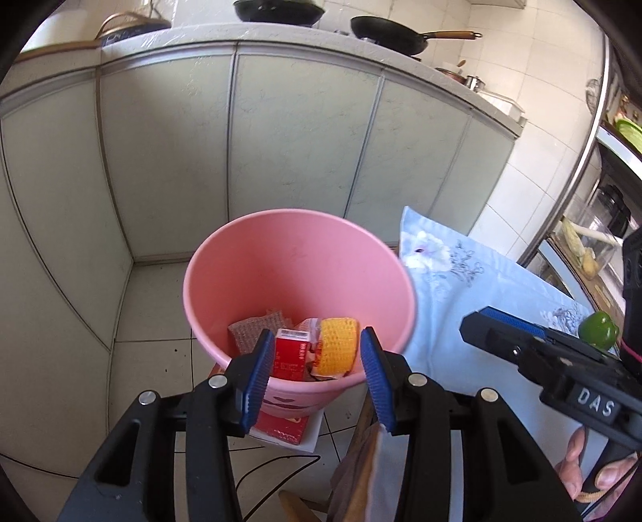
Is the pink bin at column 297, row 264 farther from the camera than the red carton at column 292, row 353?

yes

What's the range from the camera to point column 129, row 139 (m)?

0.436 metres

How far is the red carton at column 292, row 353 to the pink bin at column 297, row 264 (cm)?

12.7 centimetres

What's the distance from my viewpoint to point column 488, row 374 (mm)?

198 millimetres

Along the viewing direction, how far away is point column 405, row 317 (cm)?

21.9 centimetres

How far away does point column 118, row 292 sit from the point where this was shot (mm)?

589 millimetres

